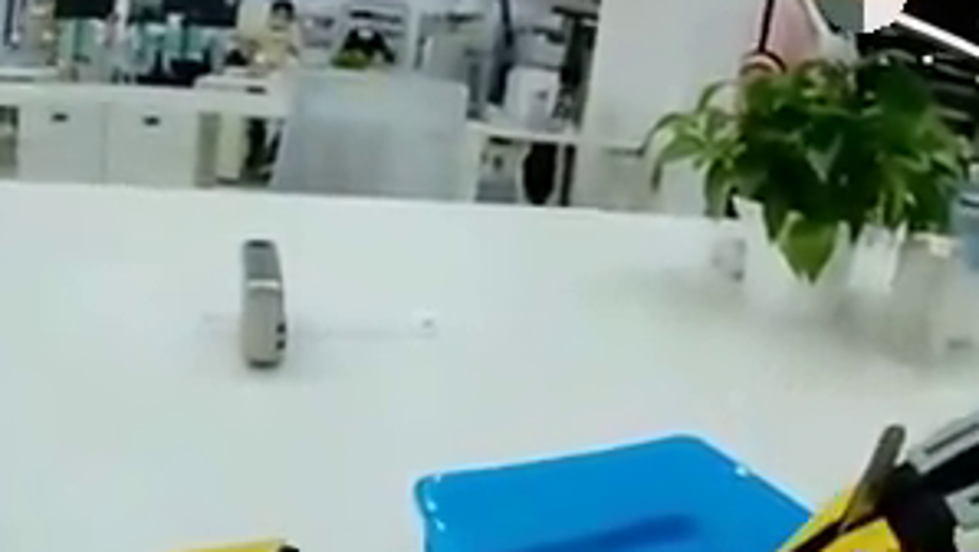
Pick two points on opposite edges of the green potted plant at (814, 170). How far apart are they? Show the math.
True span: about 22.6 cm
Edges: (773, 74), (850, 252)
Span in the image = sqrt((850 - 773)^2 + (252 - 74)^2) = 194 px
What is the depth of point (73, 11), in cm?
410.2
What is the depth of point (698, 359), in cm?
63.7
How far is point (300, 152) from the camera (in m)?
1.580
